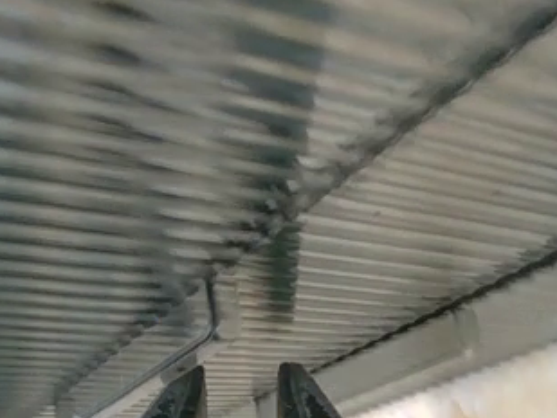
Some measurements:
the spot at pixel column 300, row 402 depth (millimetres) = 116
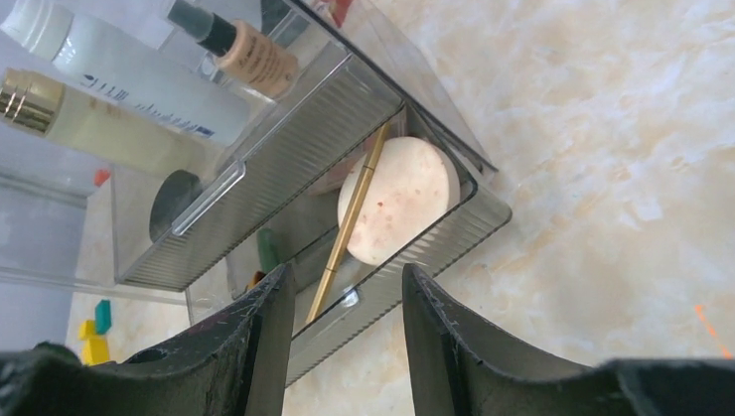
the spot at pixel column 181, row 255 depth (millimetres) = 296
